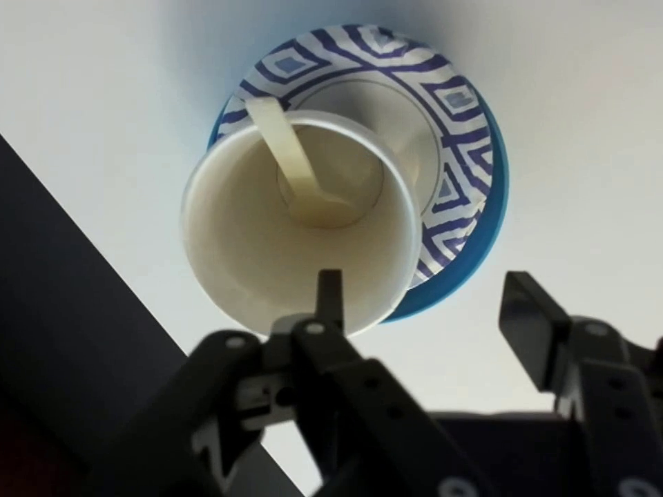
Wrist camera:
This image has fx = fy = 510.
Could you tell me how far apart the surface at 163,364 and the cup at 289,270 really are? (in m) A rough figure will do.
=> about 0.55 meters
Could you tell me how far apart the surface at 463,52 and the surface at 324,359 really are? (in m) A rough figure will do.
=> about 0.26 meters
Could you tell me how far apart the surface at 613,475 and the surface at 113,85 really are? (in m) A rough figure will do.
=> about 0.35 meters
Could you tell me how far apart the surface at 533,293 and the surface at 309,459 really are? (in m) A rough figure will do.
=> about 0.38 meters
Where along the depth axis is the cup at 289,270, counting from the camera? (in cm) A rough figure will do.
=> about 25 centimeters
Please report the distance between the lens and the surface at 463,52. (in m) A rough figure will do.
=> about 0.31 meters
